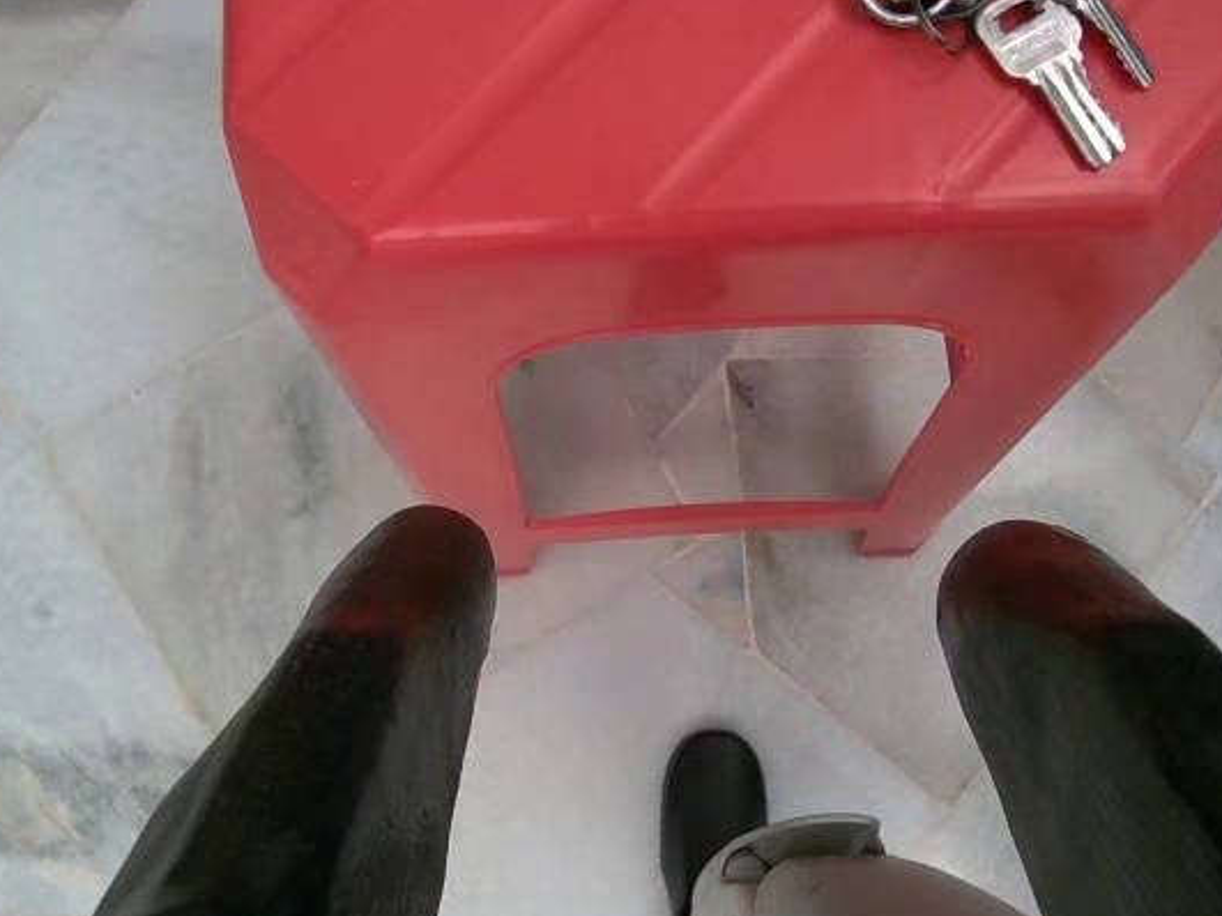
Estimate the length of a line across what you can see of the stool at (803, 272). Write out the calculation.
Physical span ≈ 24.3 cm
Edges: (270, 272), (1181, 272)
Span in the image = 1181 − 270 = 911 px
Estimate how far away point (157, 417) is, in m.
0.678
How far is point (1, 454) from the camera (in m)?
0.678
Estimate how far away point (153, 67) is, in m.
0.719
